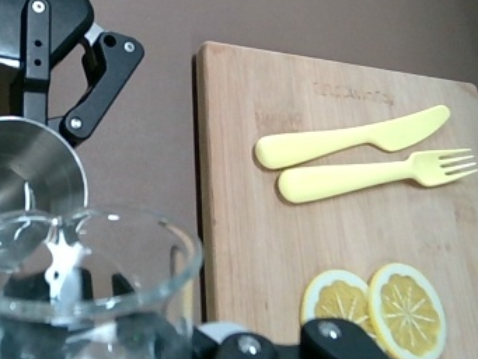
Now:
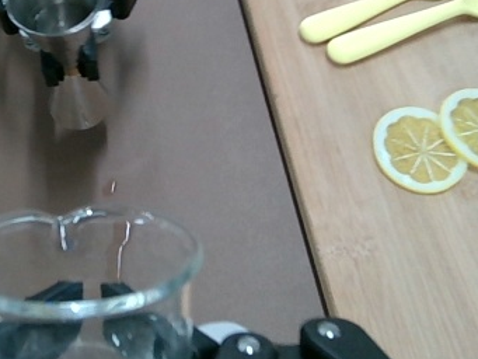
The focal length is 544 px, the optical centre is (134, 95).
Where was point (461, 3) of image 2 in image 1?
[410, 166]
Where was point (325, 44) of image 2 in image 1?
[278, 173]
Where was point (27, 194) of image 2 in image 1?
out of view
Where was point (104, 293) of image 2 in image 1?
moved
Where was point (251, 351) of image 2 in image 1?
on the gripper
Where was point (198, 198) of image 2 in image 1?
hidden
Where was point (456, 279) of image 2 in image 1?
out of view
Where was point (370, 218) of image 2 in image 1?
out of view
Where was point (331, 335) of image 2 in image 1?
on the gripper
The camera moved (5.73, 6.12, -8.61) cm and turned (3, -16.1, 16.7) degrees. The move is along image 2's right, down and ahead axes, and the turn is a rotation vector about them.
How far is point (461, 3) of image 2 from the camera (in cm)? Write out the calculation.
In image 1: (410, 166)
Lens distortion: small
Corrected for the turn = (410, 166) rotated by (-3, 16.1, -16.7) degrees = (658, 87)
Disparity in x = 658 − 461 = 197 px
Pixels from centre = 658 − 134 = 524 px
Depth = (focal length × move right − pixels from centre × move ahead) ÷ disparity = (544 × 5.73 − 524 × (-8.61)) ÷ 197 = (3117.12 − (-4511.64)) ÷ 197 = 7628.76 ÷ 197 = 38.7 cm
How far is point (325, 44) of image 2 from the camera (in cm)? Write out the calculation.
In image 1: (278, 173)
Lens distortion: small
Corrected for the turn = (278, 173) rotated by (-3, 16.1, -16.7) degrees = (484, 139)
Disparity in x = 484 − 325 = 159 px
Pixels from centre = 484 − 134 = 350 px
Depth = (focal length × move right − pixels from centre × move ahead) ÷ disparity = (544 × 5.73 − 350 × (-8.61)) ÷ 159 = (3117.12 − (-3013.5)) ÷ 159 = 6130.62 ÷ 159 = 38.6 cm
